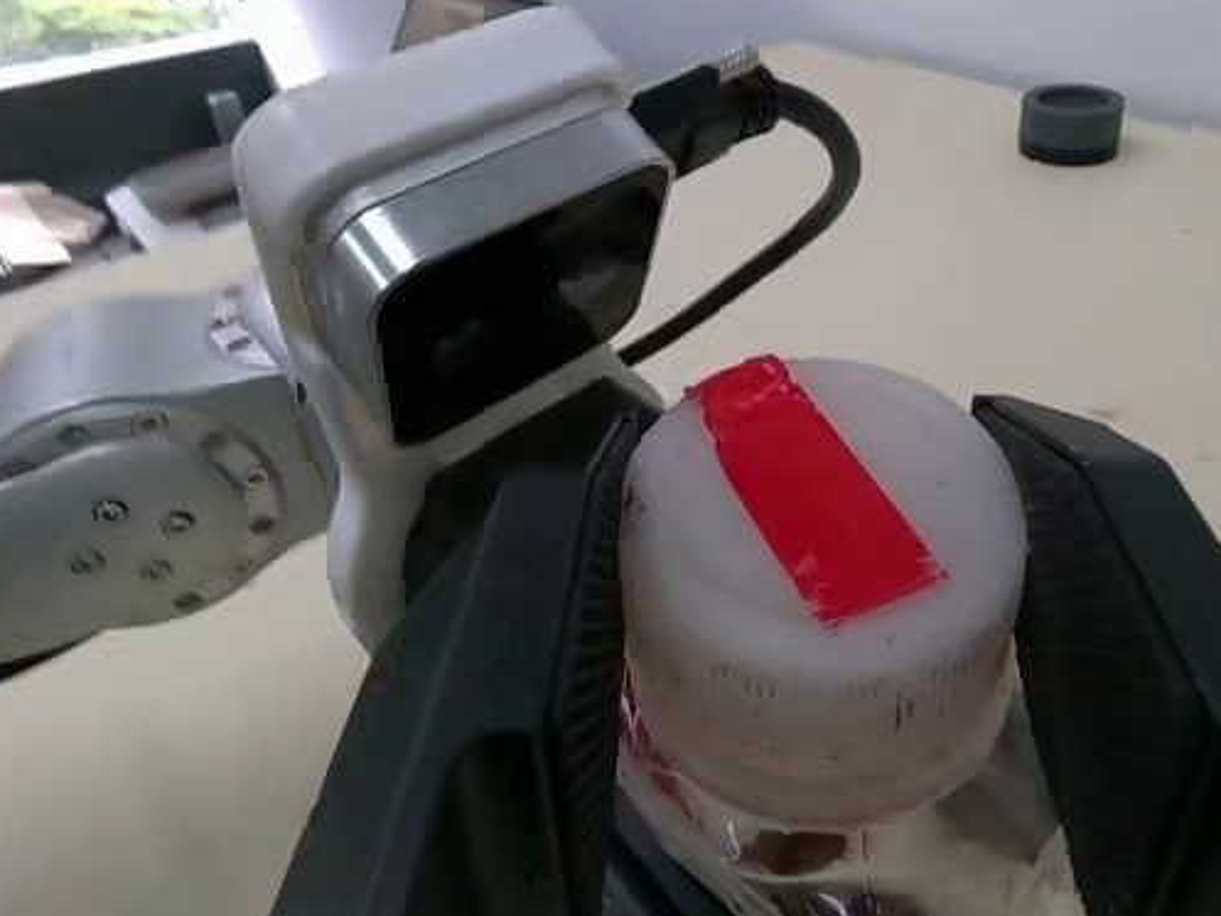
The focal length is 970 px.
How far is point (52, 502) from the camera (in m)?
0.184
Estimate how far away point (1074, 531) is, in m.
0.077
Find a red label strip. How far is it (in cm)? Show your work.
Position in the image: (848, 551)
Edges: (759, 529), (855, 457)
Apparent span = sqrt((855 - 759)**2 + (529 - 457)**2) = 120 px
Physical span ~ 1.1 cm
Distance from the camera = focal length * physical span / apparent span = 970 * 1.1 / 120 = 8.9 cm
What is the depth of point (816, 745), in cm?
8.0
